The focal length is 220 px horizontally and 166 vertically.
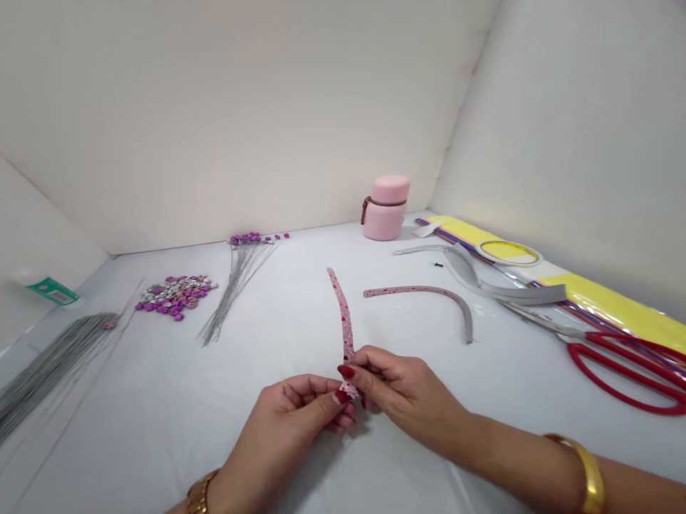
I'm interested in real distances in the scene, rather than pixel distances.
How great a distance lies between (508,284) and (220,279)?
18.67 inches

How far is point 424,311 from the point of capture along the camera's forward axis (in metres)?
0.35

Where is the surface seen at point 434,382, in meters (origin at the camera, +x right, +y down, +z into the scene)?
(0.071, 0.135, 0.197)

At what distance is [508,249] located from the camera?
1.568 ft

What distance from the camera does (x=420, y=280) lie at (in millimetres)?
405

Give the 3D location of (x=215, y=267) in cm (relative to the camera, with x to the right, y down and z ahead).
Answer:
(-25.4, 2.7, 40.2)

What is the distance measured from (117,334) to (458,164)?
0.78 metres

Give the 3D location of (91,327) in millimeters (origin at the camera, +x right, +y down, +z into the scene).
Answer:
(-374, 142, 263)

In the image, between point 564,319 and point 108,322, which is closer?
point 108,322

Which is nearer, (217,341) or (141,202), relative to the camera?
(217,341)

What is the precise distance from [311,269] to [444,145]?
0.49 meters

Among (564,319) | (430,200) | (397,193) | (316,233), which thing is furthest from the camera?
(430,200)

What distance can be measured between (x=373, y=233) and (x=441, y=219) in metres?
0.17

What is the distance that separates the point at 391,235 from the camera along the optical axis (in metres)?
0.51

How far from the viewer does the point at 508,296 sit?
1.253 feet

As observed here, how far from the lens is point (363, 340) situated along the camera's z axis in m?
0.30

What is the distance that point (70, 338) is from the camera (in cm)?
24.4

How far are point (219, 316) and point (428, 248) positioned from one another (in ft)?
1.37

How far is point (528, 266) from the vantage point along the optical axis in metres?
0.43

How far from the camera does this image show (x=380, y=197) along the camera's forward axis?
1.468ft

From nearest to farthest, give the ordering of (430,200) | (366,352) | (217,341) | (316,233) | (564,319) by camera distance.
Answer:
(366,352) < (217,341) < (564,319) < (316,233) < (430,200)

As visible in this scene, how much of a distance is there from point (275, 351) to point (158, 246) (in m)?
0.44
